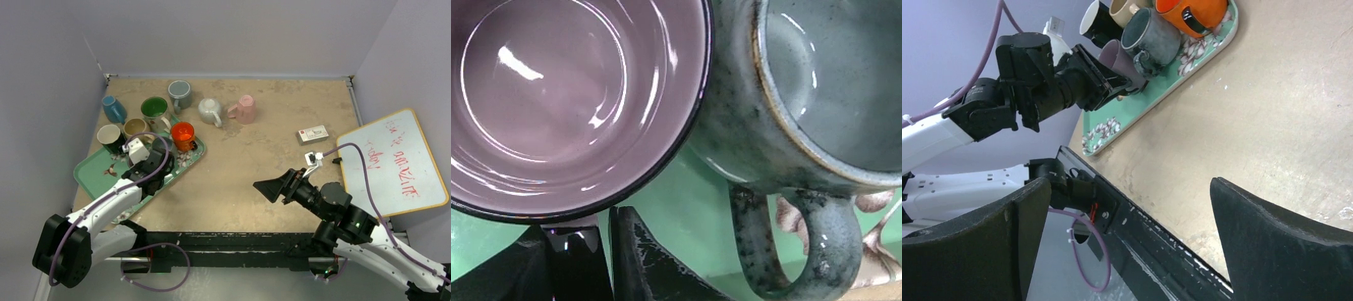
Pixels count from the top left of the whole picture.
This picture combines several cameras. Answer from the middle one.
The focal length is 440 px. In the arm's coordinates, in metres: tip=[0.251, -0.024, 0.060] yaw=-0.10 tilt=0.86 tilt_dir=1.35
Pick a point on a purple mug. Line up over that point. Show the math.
Purple mug: at (523, 47)
Going straight down, the gripper lands at: (592, 216)
Offset right in the picture ≈ -0.023 m
Offset up in the picture ≈ 0.056 m
Picture right, in the arm's axes = (cos(yaw), sin(yaw)) = (cos(-0.10), sin(-0.10)) = (0.995, -0.100)
Picture up, in the arm's axes = (-sin(yaw), cos(yaw)) = (0.100, 0.995)
Move = offset right × picture right + offset up × picture up = -0.023 × (0.995, -0.100) + 0.056 × (0.100, 0.995) = (-0.017, 0.058) m
Target = tip + move = (0.251, -0.024) + (-0.017, 0.058) = (0.234, 0.034) m
Distance to move = √((-0.017)² + 0.058²) = 0.060 m
Lined up to begin with (within 0.02 m)? 0.060 ≥ 0.02, so no
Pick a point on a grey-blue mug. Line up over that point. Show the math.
Grey-blue mug: at (890, 36)
Going straight down, the gripper lands at: (592, 216)
Offset right in the picture ≈ 0.107 m
Offset up in the picture ≈ 0.064 m
Picture right, in the arm's axes = (cos(yaw), sin(yaw)) = (cos(-0.10), sin(-0.10)) = (0.995, -0.100)
Picture up, in the arm's axes = (-sin(yaw), cos(yaw)) = (0.100, 0.995)
Move = offset right × picture right + offset up × picture up = 0.107 × (0.995, -0.100) + 0.064 × (0.100, 0.995) = (0.113, 0.053) m
Target = tip + move = (0.251, -0.024) + (0.113, 0.053) = (0.364, 0.029) m
Distance to move = √(0.113² + 0.053²) = 0.125 m
Lined up to begin with (within 0.02 m)? 0.125 ≥ 0.02, so no
